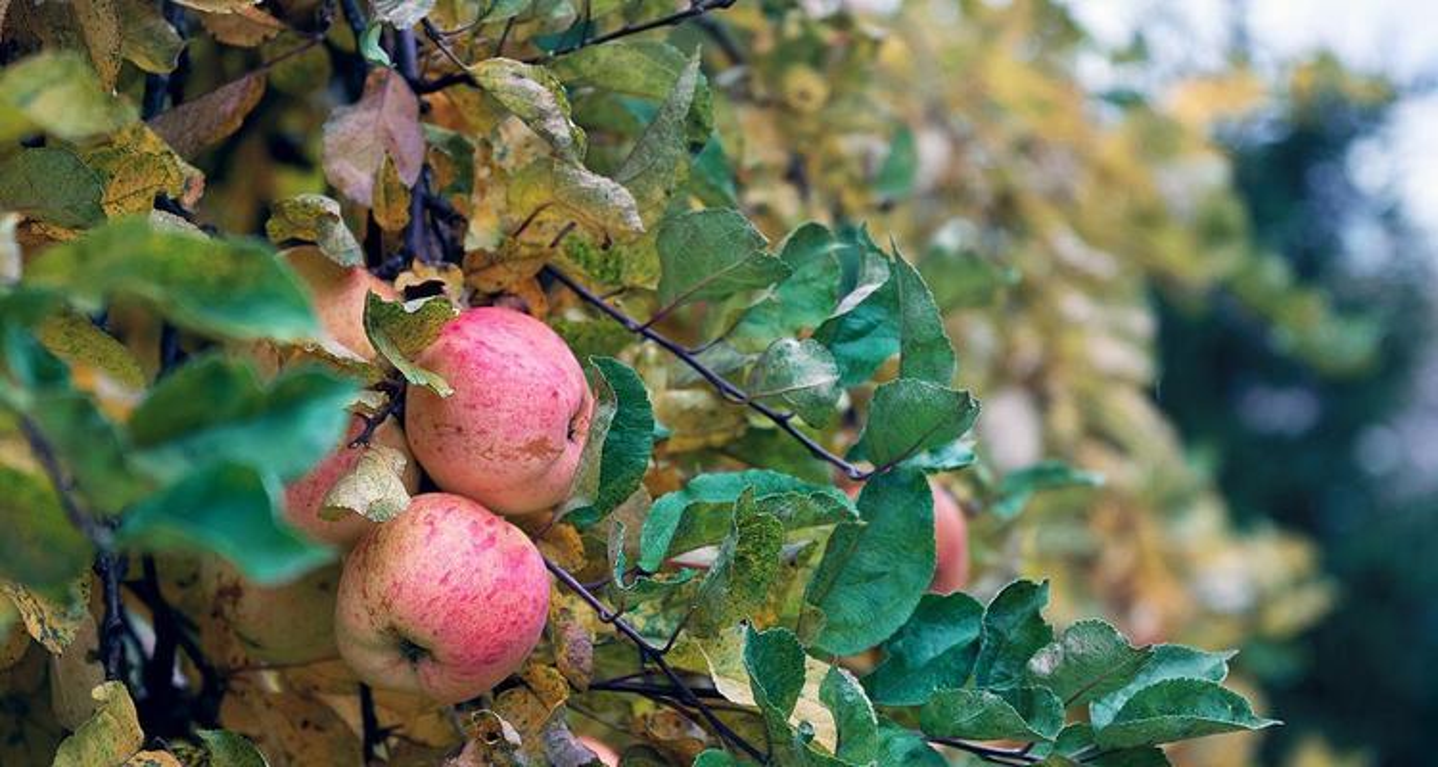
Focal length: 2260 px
**Is the green leaf located at x=183, y=280 in front of the apple located at x=441, y=601, as seen from the camera? (yes/no)**
yes

**How far is the branch located at x=710, y=376 from where the picture was taken, in centimeters?**
84.3

**closer to camera: the surface at x=71, y=263 or the surface at x=990, y=631?**
surface at x=71, y=263

**Camera-to-surface at x=353, y=123 range, in centimeters?**
79.4

**How much is the distance from the apple located at x=441, y=601 to the surface at x=990, y=631, in centimeters?**
19.7

**Please report the distance between the lens and the surface at x=902, y=300. Give it in centimeters.**
81.3

